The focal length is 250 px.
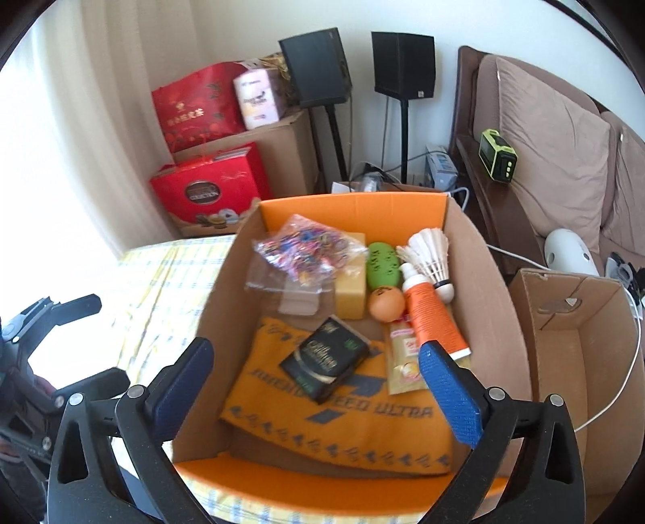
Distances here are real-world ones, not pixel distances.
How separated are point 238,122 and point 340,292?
0.559 m

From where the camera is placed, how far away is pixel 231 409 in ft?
0.623

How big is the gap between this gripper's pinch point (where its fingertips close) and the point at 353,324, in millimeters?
144

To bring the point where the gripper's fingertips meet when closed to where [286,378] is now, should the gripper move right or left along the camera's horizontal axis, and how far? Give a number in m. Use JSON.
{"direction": "left", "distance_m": 0.031}

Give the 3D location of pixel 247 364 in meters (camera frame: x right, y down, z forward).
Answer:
(-0.069, 0.096, 0.229)

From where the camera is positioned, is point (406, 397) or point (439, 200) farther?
point (439, 200)

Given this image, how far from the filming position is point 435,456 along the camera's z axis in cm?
14.6

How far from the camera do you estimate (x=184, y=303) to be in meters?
0.327

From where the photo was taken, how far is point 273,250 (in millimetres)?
243

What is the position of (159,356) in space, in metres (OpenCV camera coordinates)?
(-0.213, 0.120, 0.273)

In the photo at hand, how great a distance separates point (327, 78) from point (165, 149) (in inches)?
19.12

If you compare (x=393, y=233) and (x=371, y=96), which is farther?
(x=371, y=96)

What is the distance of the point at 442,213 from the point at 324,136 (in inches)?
27.16

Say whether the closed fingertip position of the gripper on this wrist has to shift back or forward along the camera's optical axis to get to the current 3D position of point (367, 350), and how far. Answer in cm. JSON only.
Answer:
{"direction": "forward", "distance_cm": 8.1}

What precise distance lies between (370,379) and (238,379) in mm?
125

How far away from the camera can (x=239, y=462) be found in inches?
6.56

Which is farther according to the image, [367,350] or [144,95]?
[144,95]

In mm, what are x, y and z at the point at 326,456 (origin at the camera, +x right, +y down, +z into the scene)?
(9, 160, 165)

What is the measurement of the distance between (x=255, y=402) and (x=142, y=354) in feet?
0.671

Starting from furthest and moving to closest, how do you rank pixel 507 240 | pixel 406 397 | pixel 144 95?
pixel 144 95
pixel 507 240
pixel 406 397

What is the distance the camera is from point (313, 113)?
2.448 ft

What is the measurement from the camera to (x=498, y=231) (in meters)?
0.352

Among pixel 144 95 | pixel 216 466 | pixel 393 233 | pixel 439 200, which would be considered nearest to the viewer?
pixel 216 466

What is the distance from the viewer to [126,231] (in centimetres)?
48.8

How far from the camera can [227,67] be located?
0.433 metres

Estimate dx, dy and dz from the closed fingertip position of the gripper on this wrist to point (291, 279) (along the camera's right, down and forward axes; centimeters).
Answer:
(-2.5, -2.6, 11.0)

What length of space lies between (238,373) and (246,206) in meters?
0.481
